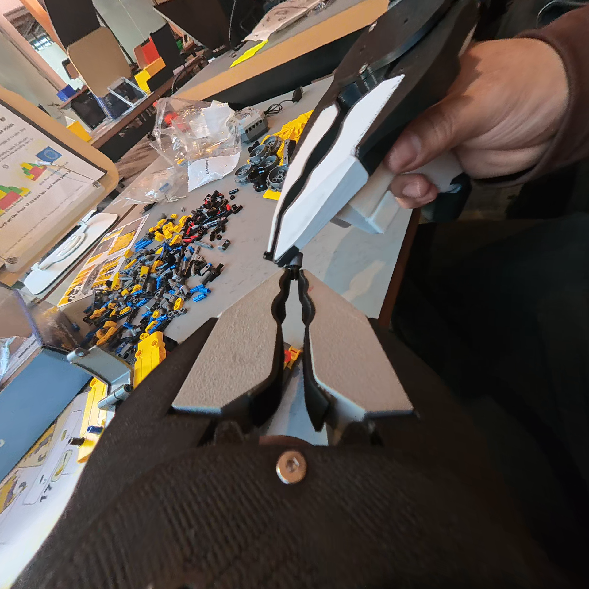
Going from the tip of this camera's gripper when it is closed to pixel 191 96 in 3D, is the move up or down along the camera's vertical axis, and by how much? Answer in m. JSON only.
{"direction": "up", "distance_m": 0.529}

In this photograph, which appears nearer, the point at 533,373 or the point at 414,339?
the point at 533,373

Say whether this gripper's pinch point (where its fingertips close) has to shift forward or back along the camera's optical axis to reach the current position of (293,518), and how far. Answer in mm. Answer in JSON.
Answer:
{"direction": "back", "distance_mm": 109}

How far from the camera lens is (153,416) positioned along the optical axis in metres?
0.063

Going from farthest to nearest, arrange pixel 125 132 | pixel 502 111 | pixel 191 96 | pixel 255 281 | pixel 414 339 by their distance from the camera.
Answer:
pixel 125 132
pixel 191 96
pixel 414 339
pixel 255 281
pixel 502 111

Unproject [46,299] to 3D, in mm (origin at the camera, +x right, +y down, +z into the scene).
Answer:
(-453, 9, 452)

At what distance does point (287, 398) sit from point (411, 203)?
0.548ft

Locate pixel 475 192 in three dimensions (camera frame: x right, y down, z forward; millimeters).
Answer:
(758, -427, 1035)

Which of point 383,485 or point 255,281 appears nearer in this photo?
point 383,485

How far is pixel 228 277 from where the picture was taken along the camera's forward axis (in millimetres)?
273

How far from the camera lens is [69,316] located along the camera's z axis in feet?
1.223

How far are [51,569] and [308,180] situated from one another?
0.146 meters

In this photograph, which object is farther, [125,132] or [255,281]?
[125,132]

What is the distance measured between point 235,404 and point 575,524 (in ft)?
0.959

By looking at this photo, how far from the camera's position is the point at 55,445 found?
9.04 inches

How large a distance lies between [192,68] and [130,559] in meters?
2.745

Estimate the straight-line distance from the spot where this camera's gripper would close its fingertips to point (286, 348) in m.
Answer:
0.062

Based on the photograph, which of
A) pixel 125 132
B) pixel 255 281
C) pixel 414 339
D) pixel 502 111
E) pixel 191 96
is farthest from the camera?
pixel 125 132

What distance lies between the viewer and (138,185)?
448mm

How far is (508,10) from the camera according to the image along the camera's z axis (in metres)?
0.636

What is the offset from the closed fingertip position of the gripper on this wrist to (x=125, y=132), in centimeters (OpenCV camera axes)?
(-107.8, -101.9, 142.9)

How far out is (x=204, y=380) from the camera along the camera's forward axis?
71 mm

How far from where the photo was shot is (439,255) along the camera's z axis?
12.12 inches

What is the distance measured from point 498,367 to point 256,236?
28.5 centimetres

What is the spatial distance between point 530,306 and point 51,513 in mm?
435

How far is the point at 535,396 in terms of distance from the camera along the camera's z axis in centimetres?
21.8

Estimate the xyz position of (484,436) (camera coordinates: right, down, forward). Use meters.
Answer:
(0.173, 0.129, 0.226)
